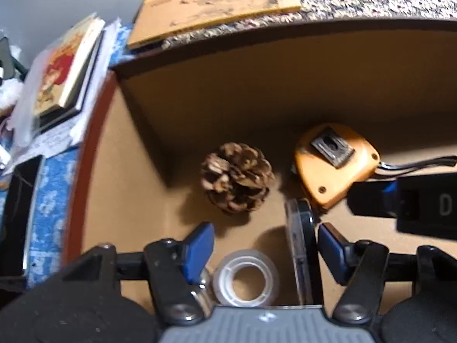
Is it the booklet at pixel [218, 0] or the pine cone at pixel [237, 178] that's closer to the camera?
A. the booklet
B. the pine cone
B.
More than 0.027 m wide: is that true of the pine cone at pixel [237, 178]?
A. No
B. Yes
B.
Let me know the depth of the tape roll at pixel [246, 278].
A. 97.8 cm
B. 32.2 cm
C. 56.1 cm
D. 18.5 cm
D.
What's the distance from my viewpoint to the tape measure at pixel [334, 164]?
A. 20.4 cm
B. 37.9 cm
A.
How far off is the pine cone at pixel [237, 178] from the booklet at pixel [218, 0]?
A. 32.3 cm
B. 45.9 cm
A.
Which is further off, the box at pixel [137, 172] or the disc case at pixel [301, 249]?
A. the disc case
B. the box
B.
